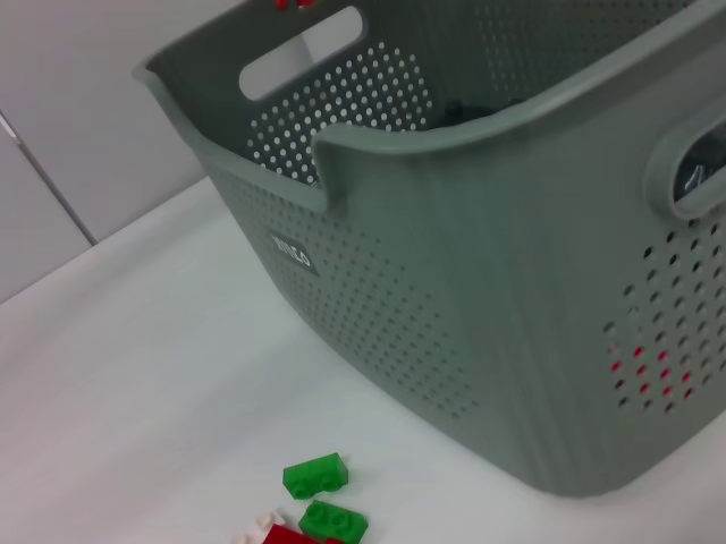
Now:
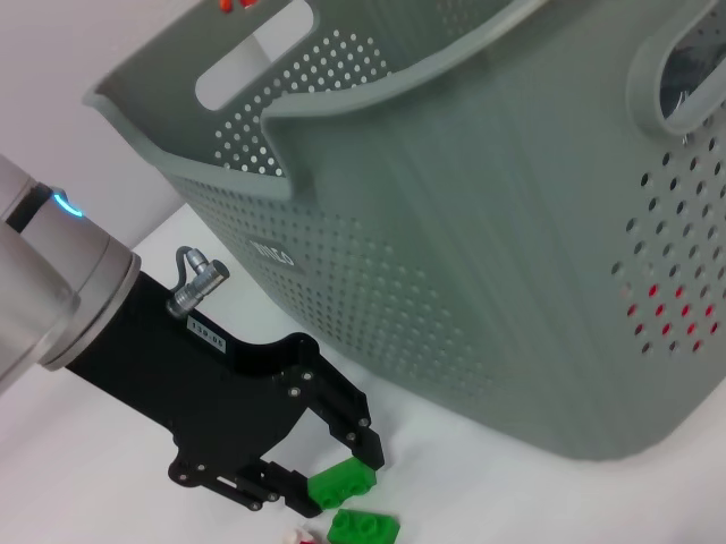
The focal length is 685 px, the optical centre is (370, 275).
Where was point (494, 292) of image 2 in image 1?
[494, 331]
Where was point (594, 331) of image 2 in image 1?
[579, 380]
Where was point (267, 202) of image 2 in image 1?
[297, 206]
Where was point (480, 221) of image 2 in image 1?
[493, 267]
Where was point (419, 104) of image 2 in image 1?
[457, 159]
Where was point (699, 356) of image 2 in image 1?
[670, 415]
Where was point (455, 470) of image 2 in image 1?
[428, 482]
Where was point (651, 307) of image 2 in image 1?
[634, 366]
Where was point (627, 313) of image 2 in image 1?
[611, 368]
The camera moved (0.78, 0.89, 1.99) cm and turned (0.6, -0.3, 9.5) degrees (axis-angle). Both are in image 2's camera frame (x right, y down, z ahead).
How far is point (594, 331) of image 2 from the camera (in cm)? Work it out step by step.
Same point in image 1: (579, 380)
Lens distortion: small
With the camera's turn undone = (579, 380) rotated by (-0.6, 0.3, -9.5) degrees = (598, 351)
Shift in y = 351 − 331 = 20 px
Pixels from centre = 351 − 275 = 76 px
Depth = (focal length × move down − pixels from centre × move ahead) ÷ shift = (685 × 0.89 − 76 × 1.99) ÷ 20 = (609.65 − 151.24) ÷ 20 = 458.41 ÷ 20 = 22.9 cm
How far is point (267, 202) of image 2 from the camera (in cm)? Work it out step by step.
Same point in image 1: (297, 206)
Lens distortion: small
With the camera's turn undone = (297, 206) rotated by (-0.6, 0.3, -9.5) degrees = (291, 226)
Shift in x = 291 − 267 = 24 px
Pixels from centre = 291 − 370 = -79 px
Depth = (focal length × move right − pixels from centre × move ahead) ÷ shift = (685 × 0.78 − (-79) × 1.99) ÷ 24 = (534.3 − (-157.21)) ÷ 24 = 691.51 ÷ 24 = 28.8 cm
